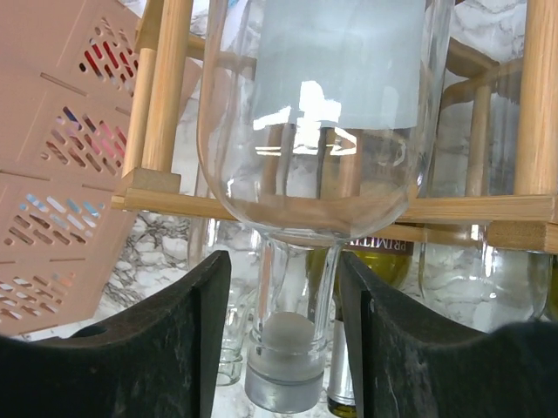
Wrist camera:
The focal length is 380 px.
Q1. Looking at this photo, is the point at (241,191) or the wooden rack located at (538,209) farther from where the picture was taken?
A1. The point at (241,191).

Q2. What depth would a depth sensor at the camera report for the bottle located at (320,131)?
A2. 0.127 m.

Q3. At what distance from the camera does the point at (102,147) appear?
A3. 0.370 m.

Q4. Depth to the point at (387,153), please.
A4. 0.130 m.

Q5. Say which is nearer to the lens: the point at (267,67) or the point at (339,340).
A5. The point at (267,67).

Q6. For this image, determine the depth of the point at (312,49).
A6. 0.126 m.

